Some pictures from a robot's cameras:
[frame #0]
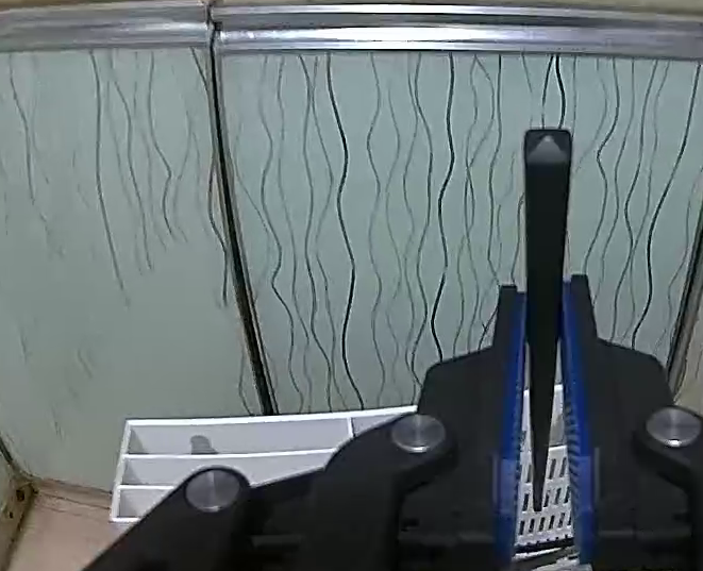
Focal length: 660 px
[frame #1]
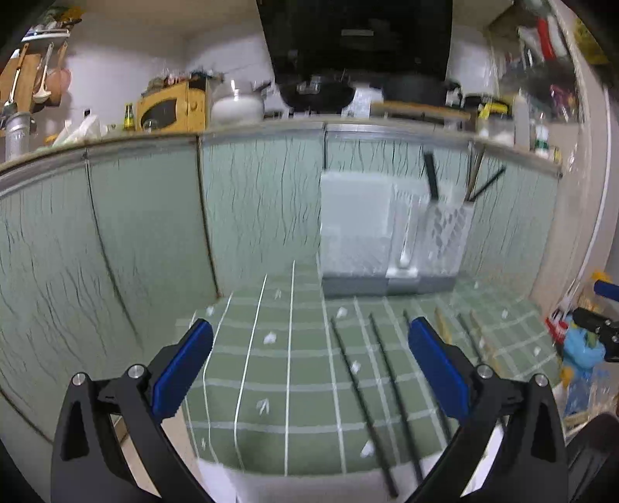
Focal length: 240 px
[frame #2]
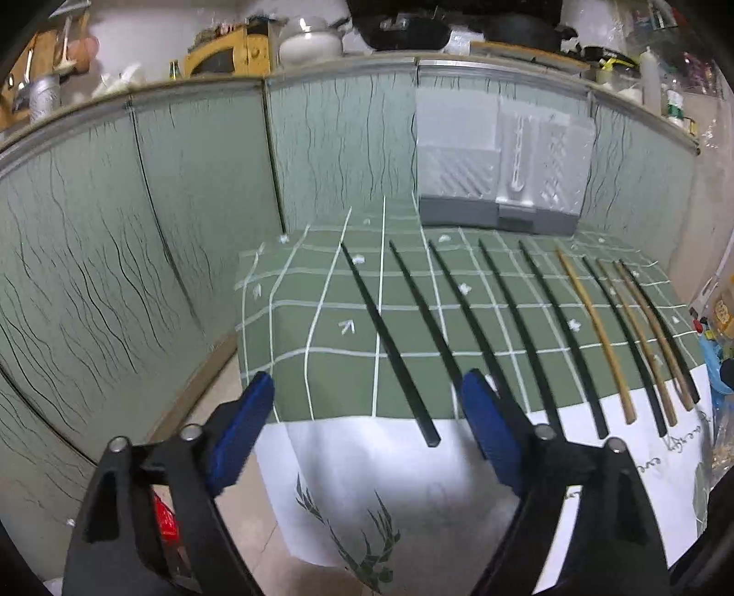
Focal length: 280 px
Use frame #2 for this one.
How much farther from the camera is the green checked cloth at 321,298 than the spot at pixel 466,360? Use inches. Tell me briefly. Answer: Around 2.3 inches, I think.
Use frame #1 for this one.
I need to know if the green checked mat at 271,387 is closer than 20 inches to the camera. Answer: Yes
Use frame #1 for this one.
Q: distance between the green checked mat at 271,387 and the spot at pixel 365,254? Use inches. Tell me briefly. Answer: Close to 8.8 inches.
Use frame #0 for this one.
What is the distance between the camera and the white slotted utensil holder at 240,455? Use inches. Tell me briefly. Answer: 10.9 inches.
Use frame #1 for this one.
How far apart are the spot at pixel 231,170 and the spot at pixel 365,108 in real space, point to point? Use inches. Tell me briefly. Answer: roughly 31.4 inches
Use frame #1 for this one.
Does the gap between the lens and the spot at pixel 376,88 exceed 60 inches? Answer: No
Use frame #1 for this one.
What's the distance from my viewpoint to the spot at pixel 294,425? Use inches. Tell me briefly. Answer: 7.2 inches or so.
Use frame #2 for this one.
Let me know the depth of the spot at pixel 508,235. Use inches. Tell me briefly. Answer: Its depth is about 12.8 inches.
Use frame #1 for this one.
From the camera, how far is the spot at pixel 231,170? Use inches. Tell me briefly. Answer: 29.1 inches.
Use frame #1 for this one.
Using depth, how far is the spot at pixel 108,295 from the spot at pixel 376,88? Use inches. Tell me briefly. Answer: Approximately 49.0 inches.
